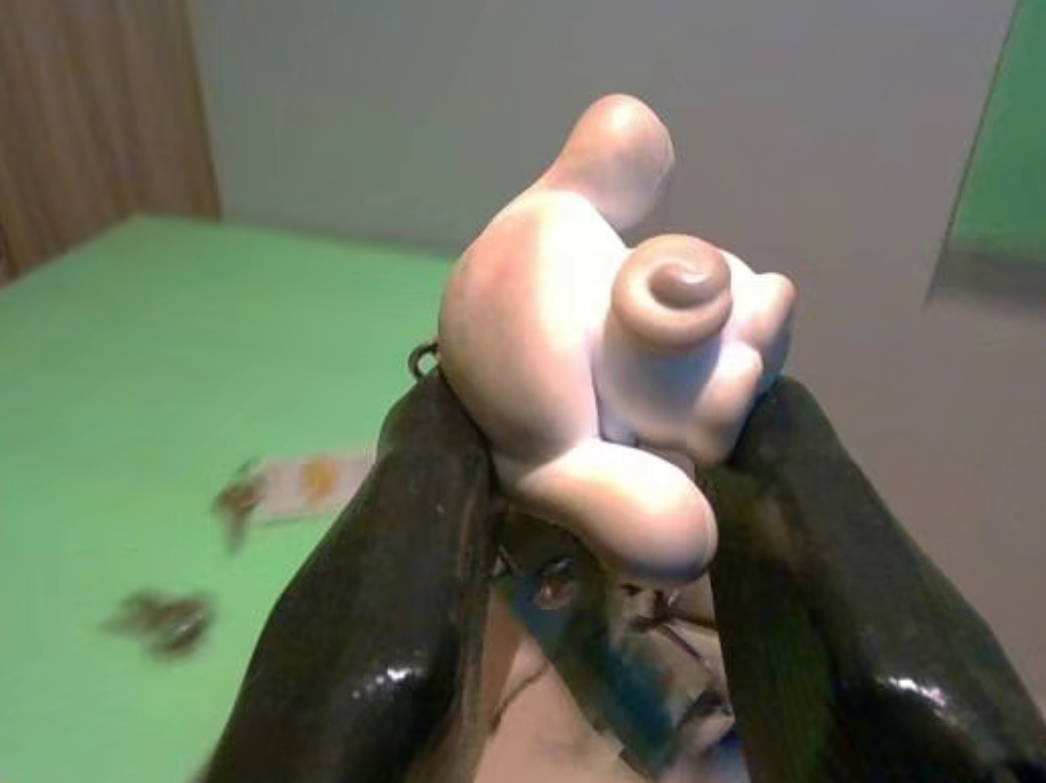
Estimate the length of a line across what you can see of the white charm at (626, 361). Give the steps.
Real size ≈ 3.0 cm
Endpoints: (511, 495), (722, 251)
Size in the image = √((722 - 511)² + (495 - 251)²) = 323 px
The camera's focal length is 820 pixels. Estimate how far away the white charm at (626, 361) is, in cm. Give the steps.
Distance from the camera = focal length · real size / size in the image = 820 · 3.0 / 323 = 7.6 cm
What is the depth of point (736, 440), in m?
0.08
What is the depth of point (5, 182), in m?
1.00
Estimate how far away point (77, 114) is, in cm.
91.1
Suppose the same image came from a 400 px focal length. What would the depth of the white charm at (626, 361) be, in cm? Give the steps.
Distance from the camera = focal length · real size / size in the image = 400 · 3.0 / 323 = 3.7 cm
